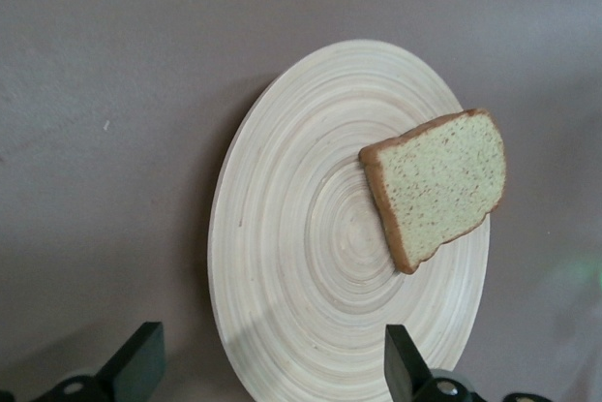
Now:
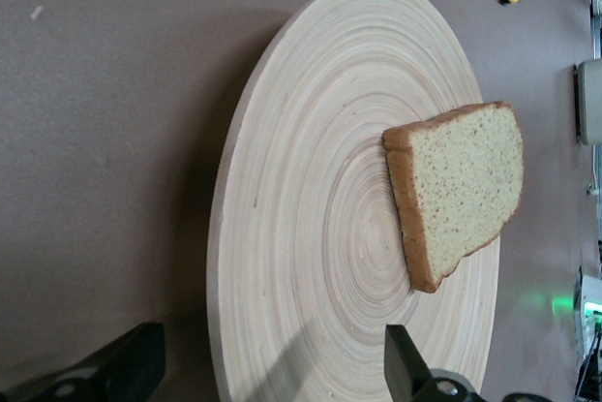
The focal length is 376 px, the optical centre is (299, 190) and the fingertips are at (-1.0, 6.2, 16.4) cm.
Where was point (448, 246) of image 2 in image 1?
[424, 236]
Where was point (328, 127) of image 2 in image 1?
[303, 158]
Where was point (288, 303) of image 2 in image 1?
[274, 285]
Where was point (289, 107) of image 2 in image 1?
[264, 155]
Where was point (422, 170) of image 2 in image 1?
[393, 179]
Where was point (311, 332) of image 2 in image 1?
[295, 304]
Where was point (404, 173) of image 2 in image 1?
[376, 183]
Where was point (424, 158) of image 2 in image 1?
[394, 169]
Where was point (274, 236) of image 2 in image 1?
[259, 242]
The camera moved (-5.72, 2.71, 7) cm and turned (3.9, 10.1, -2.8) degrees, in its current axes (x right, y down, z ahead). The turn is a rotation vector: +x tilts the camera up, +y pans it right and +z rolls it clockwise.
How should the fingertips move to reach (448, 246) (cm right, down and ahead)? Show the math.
Match in image 1: (424, 236)
Lens distortion: small
Corrected for the turn = (424, 236) rotated by (-3.9, -10.1, 2.8) degrees = (352, 264)
Disparity in x = 352 - 448 = -96 px
Pixels from centre = 352 - 299 = 53 px
Depth = (focal length · move right - pixels from centre · move ahead) / disparity = (376 · (-5.72) - 53 · 7) / (-96) = (-2150.72 - 371) / (-96) = -2521.72 / (-96) = 26.3 cm
Right of the camera = (x - centre x) · depth / focal length = (448 - 299) · 26.3 / 376 = 10.4 cm
Down from the camera = (y - centre y) · depth / focal length = (246 - 190) · 26.3 / 376 = 3.9 cm
Offset = (right, down, depth) - fingertips = (10.4, 3.9, 26.3) - (-1.0, 6.2, 16.4) = (11.4, -2.3, 9.9) cm
Would closing now pinch that exact spot? no
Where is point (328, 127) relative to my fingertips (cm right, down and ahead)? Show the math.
Match in image 1: (303, 158)
Lens distortion: small
Corrected for the turn = (303, 158) rotated by (-3.9, -10.1, 2.8) degrees = (237, 182)
Disparity in x = 237 - 328 = -91 px
Pixels from centre = 237 - 299 = -62 px
Depth = (focal length · move right - pixels from centre · move ahead) / disparity = (376 · (-5.72) - (-62) · 7) / (-91) = (-2150.72 - (-434)) / (-91) = -1716.72 / (-91) = 18.9 cm
Right of the camera = (x - centre x) · depth / focal length = (328 - 299) · 18.9 / 376 = 1.5 cm
Down from the camera = (y - centre y) · depth / focal length = (127 - 190) · 18.9 / 376 = -3.2 cm
Offset = (right, down, depth) - fingertips = (1.5, -3.2, 18.9) - (-1.0, 6.2, 16.4) = (2.5, -9.4, 2.5) cm
Would closing now pinch that exact spot? no
